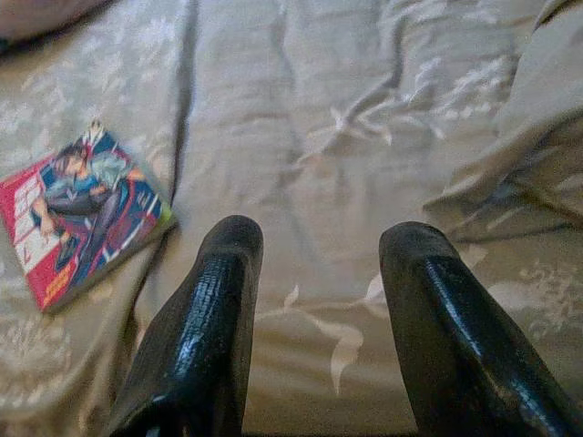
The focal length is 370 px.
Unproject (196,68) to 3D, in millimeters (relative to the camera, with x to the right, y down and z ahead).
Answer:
(-129, -207, 504)

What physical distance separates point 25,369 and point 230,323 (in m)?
0.35

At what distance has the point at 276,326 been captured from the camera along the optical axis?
0.962 feet

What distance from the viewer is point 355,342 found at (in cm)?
28.1

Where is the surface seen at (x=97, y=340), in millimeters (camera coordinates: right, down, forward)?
(-163, 104, 310)

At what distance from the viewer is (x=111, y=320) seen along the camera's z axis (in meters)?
0.32

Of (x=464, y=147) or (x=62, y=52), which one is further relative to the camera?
(x=62, y=52)

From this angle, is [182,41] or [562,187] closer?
[562,187]

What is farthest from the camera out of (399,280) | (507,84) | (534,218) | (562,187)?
(507,84)

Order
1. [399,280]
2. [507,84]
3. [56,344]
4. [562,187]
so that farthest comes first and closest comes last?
[507,84] → [56,344] → [562,187] → [399,280]

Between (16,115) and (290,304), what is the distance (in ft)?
1.60

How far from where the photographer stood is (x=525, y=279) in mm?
274

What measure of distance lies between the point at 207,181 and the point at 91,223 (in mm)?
120

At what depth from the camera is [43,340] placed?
320mm

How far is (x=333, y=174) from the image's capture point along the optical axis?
1.191ft

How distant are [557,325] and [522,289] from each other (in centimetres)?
3.2

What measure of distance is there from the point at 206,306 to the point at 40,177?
1.492 ft

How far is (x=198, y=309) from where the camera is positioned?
0.199 ft

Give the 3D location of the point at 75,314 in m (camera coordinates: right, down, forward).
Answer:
(-0.190, 0.085, 0.324)

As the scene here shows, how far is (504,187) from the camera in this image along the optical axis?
0.953 ft

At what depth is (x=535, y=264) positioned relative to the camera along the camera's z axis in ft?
0.91

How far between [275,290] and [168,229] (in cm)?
12.8

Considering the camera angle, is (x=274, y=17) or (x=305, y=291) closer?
(x=305, y=291)
